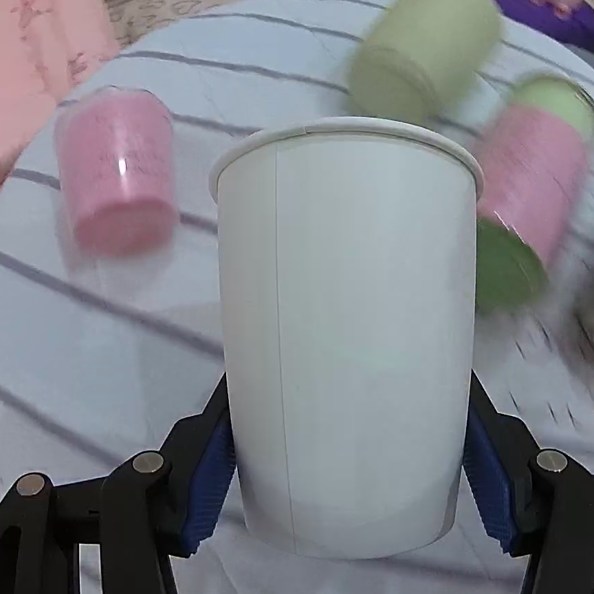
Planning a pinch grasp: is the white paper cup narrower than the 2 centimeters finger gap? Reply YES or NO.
NO
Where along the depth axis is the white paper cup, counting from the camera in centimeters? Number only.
8.4
